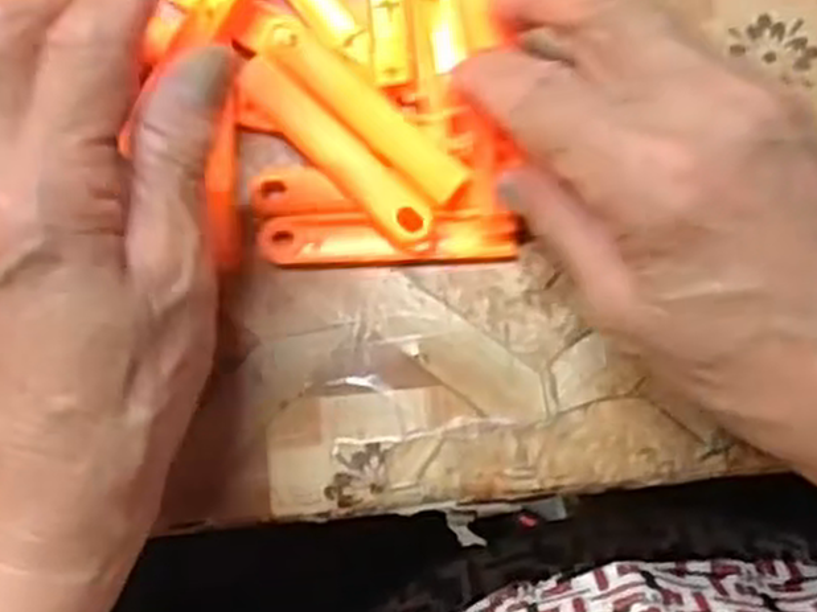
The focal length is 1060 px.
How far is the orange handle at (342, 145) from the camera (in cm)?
31.9
